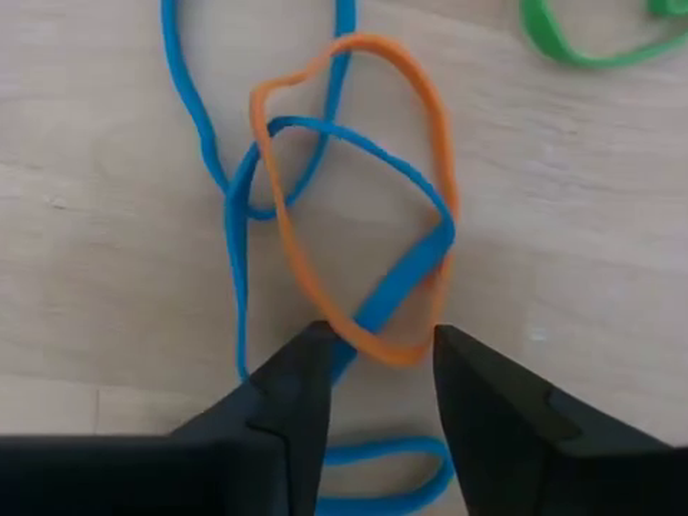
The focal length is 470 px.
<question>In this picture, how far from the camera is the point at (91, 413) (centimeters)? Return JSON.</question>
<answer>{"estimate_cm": 10.6}</answer>
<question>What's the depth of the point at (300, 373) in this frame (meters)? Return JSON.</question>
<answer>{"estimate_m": 0.076}</answer>
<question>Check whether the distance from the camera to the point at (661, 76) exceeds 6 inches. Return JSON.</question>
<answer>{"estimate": false}</answer>
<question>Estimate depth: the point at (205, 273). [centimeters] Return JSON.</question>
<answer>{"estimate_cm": 10.4}</answer>
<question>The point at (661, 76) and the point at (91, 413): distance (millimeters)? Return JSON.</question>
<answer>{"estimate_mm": 154}</answer>
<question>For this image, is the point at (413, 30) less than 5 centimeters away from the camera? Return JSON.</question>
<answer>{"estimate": false}</answer>
